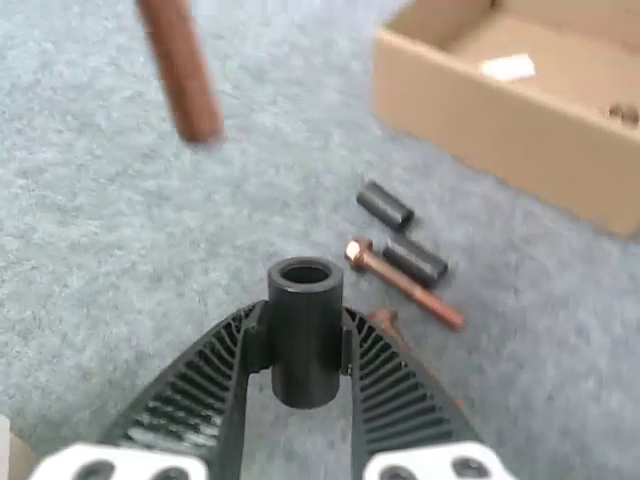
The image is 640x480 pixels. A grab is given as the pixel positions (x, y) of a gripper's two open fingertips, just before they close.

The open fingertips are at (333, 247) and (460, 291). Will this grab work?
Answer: Yes

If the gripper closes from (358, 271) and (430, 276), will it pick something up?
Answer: No

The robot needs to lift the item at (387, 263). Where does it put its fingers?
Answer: [[320, 265], [471, 282]]

